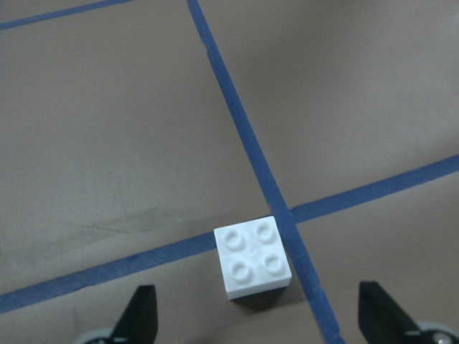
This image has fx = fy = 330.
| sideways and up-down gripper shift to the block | left by 1 millimetre and up by 14 millimetres |
